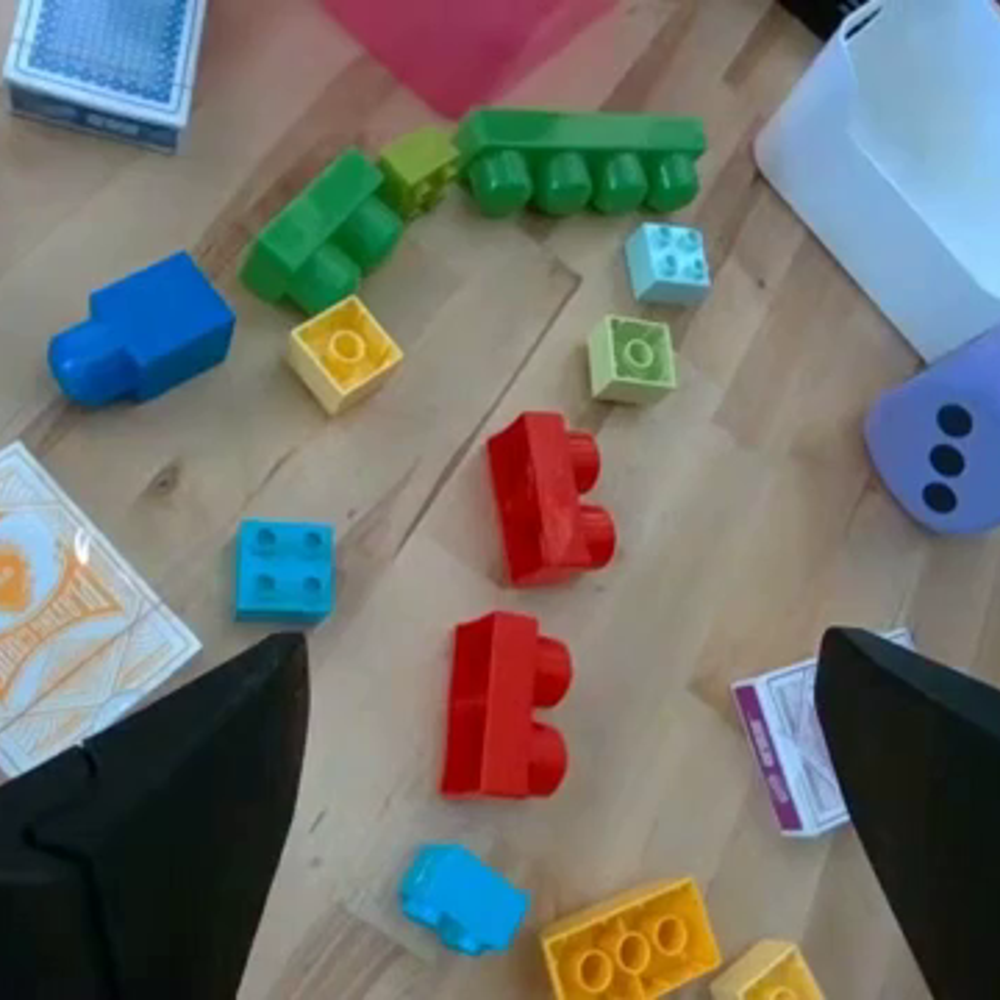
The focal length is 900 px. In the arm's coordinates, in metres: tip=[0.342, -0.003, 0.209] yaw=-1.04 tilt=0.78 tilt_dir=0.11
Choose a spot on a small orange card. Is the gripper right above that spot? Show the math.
Small orange card: pixel (12, 601)
Going straight down, the gripper lands at: (272, 776)
Offset right in the picture ~ -0.086 m
Offset up in the picture ~ 0.048 m
Picture right, in the arm's axes = (cos(yaw), sin(yaw)) = (cos(-1.04), sin(-1.04)) = (0.506, -0.862)
Picture up, in the arm's axes = (-sin(yaw), cos(yaw)) = (0.862, 0.506)
Move = offset right * picture right + offset up * picture up = -0.086 * (0.506, -0.862) + 0.048 * (0.862, 0.506) = (-0.002, 0.098) m
Goal = tip + move = (0.342, -0.003) + (-0.002, 0.098) = (0.340, 0.095) m
Length of the move = sqrt((-0.002)**2 + 0.098**2) = 0.098 m
Lined up (within 0.02 m)? 0.098 >= 0.02, so no
